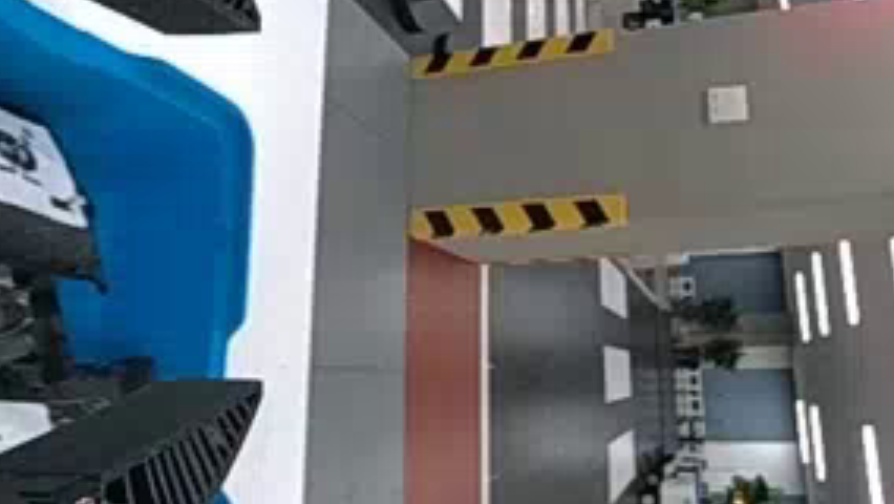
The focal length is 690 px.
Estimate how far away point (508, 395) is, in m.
3.633
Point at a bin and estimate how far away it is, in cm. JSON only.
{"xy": [155, 140], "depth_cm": 36.1}
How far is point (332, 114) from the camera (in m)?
2.098
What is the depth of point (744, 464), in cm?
1140.0
